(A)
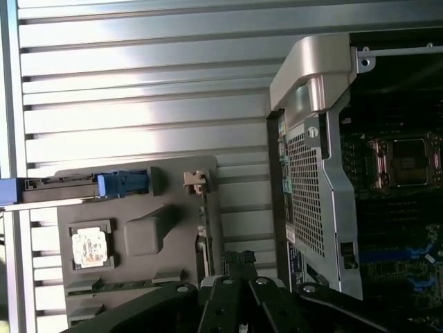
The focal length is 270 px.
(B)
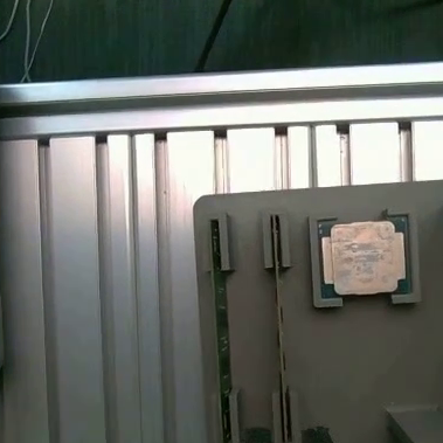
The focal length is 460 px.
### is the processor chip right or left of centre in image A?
left

